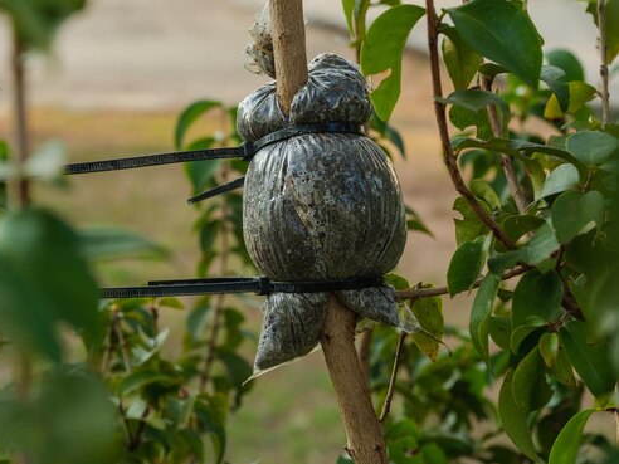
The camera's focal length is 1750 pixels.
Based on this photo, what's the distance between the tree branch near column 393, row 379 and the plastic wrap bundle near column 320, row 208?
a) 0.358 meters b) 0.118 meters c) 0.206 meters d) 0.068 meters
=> b) 0.118 meters
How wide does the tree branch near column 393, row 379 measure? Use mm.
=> 4 millimeters
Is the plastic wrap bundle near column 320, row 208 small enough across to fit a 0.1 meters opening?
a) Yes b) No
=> a) Yes
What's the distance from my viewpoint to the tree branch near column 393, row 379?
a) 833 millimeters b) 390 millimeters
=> a) 833 millimeters
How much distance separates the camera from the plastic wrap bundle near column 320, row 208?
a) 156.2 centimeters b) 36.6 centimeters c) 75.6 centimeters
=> c) 75.6 centimeters
